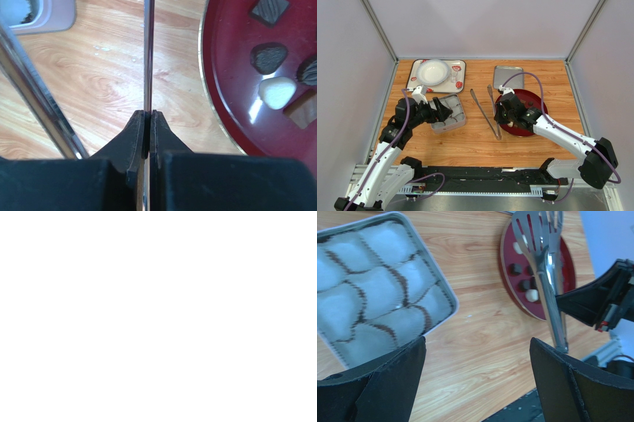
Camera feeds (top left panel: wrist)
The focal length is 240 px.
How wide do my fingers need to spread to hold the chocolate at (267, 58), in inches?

around 1.1 in

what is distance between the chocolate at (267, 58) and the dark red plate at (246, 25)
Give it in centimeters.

around 4.1 cm

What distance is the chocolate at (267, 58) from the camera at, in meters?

around 0.219 m

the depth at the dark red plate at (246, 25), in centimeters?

around 23.5 cm

